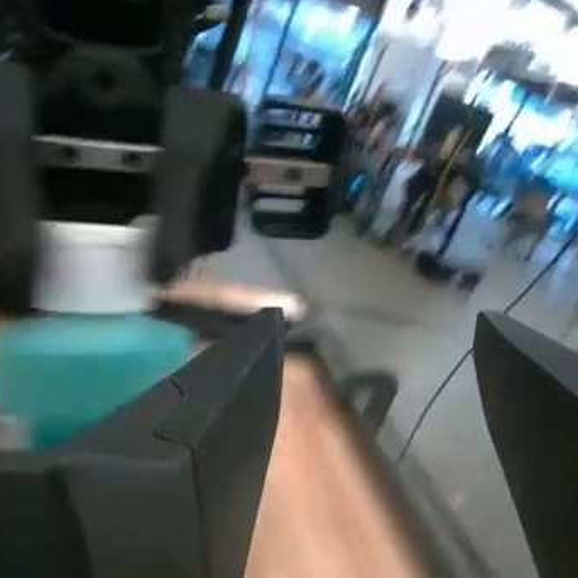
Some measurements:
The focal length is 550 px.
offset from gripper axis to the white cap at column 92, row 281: 7.1 cm left; 0.8 cm up
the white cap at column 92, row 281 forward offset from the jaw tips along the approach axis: 2.9 cm
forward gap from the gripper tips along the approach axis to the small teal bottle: 1.4 cm
